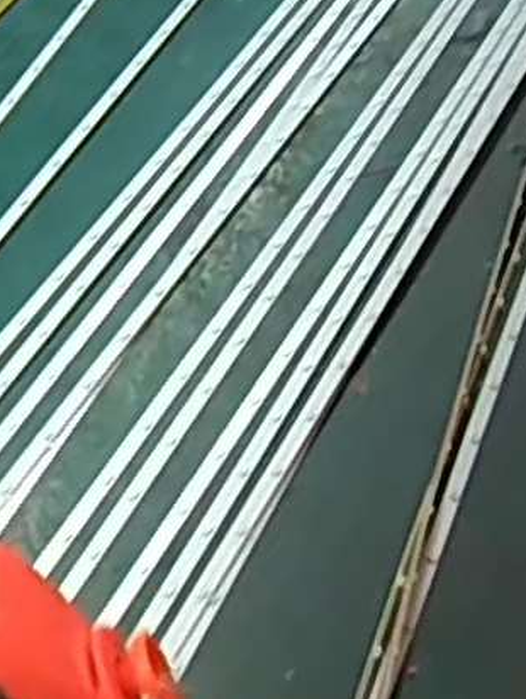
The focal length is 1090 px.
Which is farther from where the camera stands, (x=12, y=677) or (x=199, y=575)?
(x=199, y=575)

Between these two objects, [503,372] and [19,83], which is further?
[19,83]

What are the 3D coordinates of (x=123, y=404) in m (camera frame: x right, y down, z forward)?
(-0.053, 0.021, 0.411)

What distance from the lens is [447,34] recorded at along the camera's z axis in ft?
1.761

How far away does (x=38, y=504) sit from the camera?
383 millimetres

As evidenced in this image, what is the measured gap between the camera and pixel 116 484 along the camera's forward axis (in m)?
0.395

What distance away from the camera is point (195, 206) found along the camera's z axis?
0.465 metres

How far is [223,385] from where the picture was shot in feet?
1.380

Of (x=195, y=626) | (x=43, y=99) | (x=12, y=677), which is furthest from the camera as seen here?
(x=43, y=99)

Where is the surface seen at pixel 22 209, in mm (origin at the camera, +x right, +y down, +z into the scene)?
(-102, -59, 455)

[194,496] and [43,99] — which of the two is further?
[43,99]

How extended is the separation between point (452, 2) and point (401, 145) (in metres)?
0.110

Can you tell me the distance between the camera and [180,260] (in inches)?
17.53

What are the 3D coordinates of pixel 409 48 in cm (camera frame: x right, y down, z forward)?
(7.3, -14.9, 53.7)

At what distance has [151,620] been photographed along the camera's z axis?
0.363m

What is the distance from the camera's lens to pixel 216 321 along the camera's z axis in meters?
0.437

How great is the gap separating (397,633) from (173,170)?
21.3 centimetres

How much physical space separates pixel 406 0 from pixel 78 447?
11.41 inches

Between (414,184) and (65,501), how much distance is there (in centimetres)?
20.6

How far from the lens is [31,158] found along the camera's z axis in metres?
0.470

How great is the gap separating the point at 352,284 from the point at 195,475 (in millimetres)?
104

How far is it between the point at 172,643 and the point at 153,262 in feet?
0.507

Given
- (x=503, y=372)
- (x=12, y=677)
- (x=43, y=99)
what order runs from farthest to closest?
(x=43, y=99) > (x=503, y=372) > (x=12, y=677)
